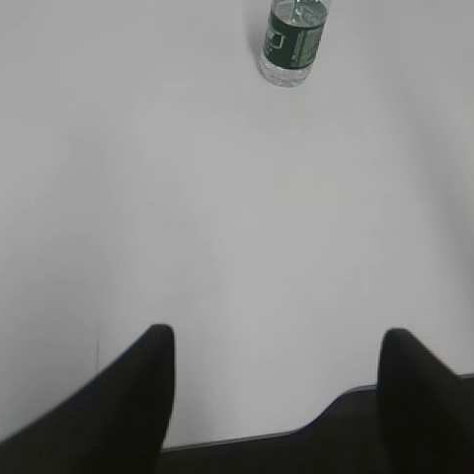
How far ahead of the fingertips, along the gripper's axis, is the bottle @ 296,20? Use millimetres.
That'd be 417 mm.
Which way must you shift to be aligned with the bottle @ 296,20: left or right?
The answer is right.
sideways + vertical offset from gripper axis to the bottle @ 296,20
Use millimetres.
Move the gripper 18 mm right and 84 mm up.
